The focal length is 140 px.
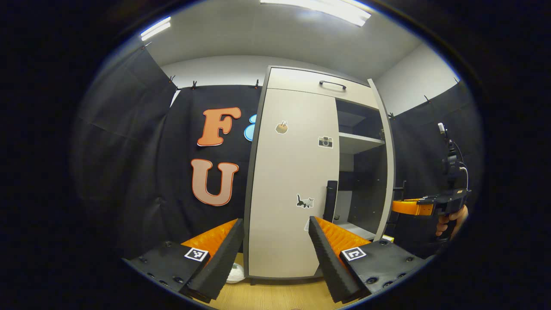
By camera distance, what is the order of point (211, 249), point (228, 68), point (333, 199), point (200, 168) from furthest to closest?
1. point (228, 68)
2. point (200, 168)
3. point (333, 199)
4. point (211, 249)

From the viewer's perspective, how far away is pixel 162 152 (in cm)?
64.0

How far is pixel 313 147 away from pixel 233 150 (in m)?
0.524

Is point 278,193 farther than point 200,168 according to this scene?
No

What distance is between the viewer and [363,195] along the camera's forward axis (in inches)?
21.27

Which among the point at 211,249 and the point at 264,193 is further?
the point at 264,193

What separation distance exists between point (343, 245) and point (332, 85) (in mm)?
589

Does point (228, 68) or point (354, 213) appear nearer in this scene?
point (354, 213)

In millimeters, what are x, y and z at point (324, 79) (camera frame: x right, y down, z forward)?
(207, -367, 465)

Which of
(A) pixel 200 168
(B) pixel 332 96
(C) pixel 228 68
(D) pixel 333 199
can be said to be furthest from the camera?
(C) pixel 228 68

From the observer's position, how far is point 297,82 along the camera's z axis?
1.490 ft

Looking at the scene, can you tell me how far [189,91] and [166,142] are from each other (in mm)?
514

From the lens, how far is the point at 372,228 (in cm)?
38.7

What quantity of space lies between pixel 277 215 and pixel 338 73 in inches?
88.26

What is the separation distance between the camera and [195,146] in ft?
2.485

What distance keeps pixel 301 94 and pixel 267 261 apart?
655 mm

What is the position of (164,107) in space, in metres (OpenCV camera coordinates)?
(-0.750, -0.382, 0.648)

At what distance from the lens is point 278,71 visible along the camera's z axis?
46.9 cm

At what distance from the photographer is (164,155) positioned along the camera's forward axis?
0.645 meters

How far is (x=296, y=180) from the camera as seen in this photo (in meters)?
0.374

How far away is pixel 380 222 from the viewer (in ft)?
1.163

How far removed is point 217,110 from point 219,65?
3.704 feet

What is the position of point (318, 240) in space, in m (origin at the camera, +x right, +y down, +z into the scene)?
(0.039, 0.084, 0.097)
